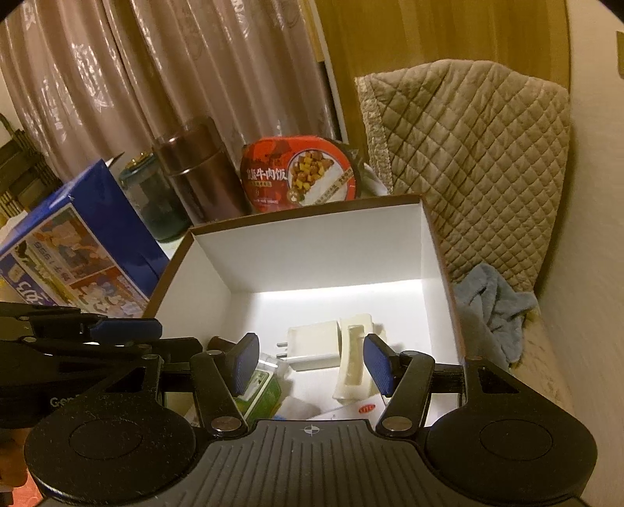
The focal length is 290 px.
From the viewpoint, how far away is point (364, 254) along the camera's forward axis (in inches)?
11.88

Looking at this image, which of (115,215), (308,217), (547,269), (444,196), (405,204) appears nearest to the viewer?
(405,204)

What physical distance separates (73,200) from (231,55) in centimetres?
114.6

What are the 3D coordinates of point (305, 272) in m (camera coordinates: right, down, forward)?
(-0.005, 0.003, 0.330)

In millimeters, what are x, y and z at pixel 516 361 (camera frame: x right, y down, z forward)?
(398, 177, 444)

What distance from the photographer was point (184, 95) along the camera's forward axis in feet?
3.603

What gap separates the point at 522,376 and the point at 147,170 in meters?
0.836

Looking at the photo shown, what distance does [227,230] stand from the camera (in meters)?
0.296

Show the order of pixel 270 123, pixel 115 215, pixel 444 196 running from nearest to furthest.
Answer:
pixel 115 215, pixel 444 196, pixel 270 123

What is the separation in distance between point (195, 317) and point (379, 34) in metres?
0.479

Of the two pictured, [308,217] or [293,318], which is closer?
[308,217]

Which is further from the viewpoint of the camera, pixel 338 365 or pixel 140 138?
pixel 140 138

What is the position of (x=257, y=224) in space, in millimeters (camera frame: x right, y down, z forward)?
(-53, -45, 287)

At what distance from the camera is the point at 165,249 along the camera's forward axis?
0.501 m

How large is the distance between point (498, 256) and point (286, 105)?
1.074 metres

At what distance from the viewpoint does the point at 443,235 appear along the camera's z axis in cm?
51.6

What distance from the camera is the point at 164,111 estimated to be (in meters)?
1.110

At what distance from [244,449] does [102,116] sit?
1.751 metres

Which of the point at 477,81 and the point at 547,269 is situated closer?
the point at 477,81

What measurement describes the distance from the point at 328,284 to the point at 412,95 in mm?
309

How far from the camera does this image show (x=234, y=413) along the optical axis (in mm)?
62

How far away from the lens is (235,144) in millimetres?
1290

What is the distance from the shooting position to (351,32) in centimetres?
33.8
